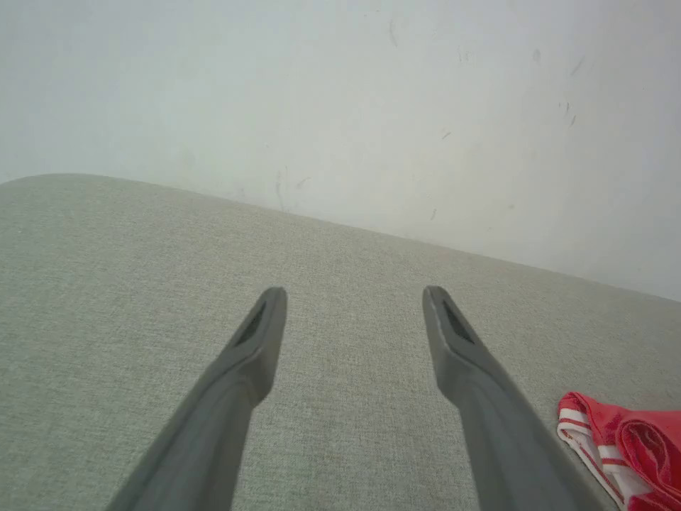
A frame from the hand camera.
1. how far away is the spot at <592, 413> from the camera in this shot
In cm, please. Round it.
23 cm
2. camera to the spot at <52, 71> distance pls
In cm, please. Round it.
51 cm
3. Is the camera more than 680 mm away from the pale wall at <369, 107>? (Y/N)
N
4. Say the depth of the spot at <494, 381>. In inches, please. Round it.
3 in
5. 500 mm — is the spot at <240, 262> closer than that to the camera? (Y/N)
Y
